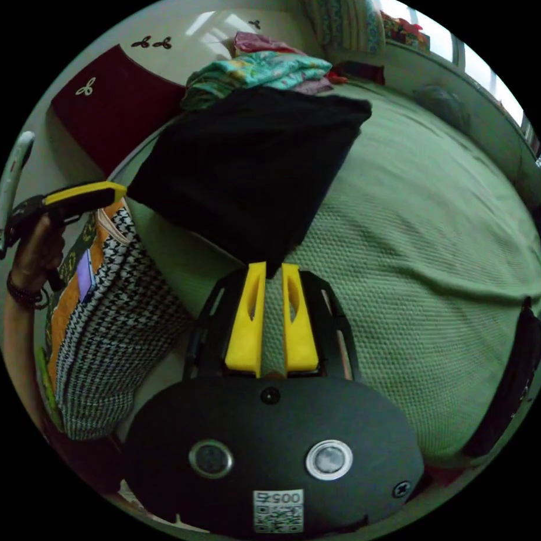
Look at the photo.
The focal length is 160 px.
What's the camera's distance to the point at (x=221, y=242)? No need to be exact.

Its depth is about 0.21m.

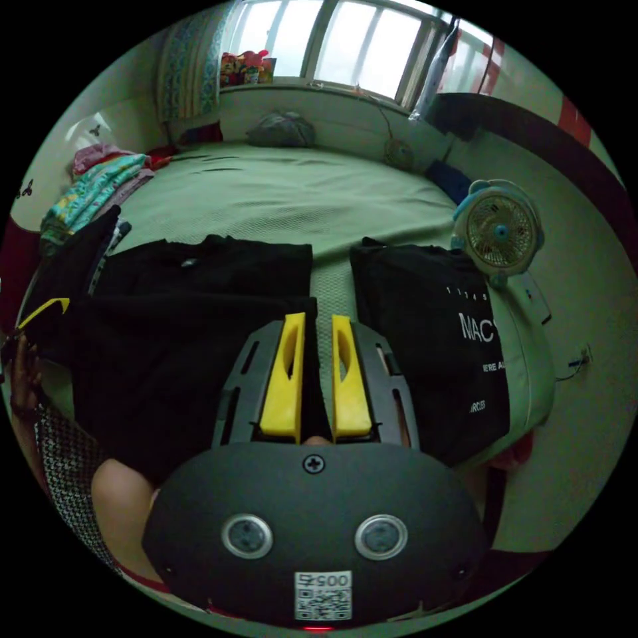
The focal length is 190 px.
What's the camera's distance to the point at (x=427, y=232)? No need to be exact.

Its depth is about 0.47m.

